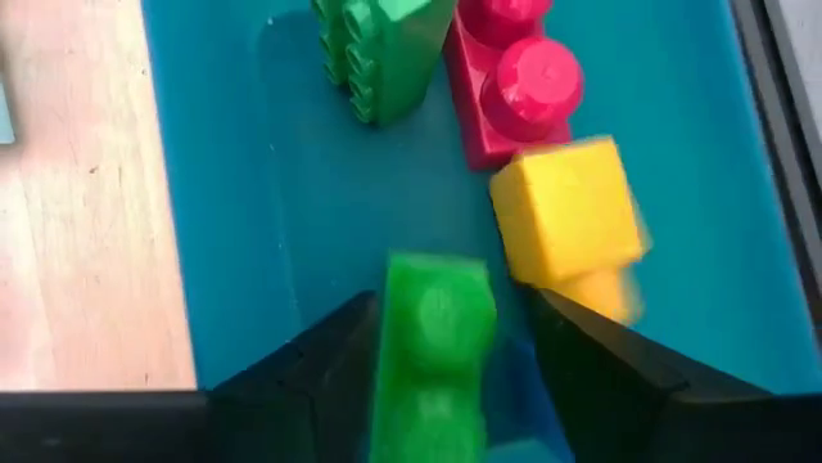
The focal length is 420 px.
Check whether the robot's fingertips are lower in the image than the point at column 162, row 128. Yep
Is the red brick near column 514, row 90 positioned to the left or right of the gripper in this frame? right
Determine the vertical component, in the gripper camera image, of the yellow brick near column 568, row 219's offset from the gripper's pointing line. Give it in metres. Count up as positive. 0.018
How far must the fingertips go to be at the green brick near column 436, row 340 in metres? 0.011
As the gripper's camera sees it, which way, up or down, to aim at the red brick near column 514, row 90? up
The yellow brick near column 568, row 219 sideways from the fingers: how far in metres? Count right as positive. 0.034
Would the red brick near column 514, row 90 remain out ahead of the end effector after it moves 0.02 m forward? Yep
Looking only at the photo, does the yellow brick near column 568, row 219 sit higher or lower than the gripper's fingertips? Higher
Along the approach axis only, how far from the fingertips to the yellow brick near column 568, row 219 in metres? 0.018
